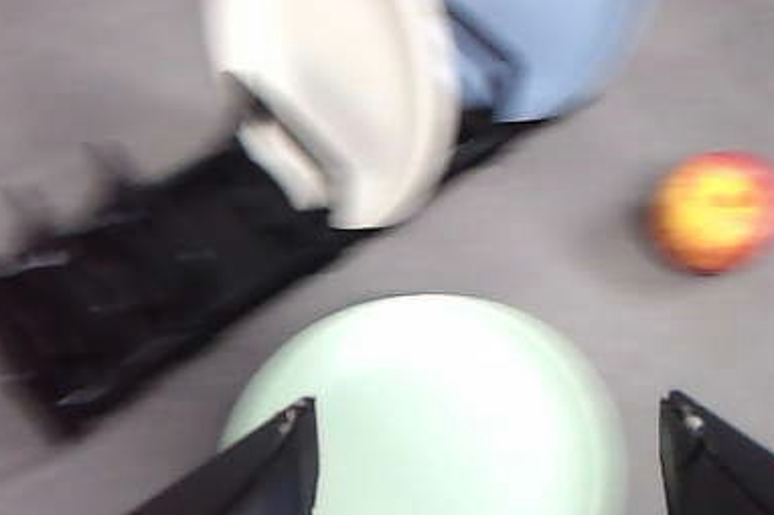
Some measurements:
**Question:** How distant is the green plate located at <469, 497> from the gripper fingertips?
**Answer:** About 0.381 metres.

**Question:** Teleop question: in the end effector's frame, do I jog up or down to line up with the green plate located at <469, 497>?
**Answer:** Down.

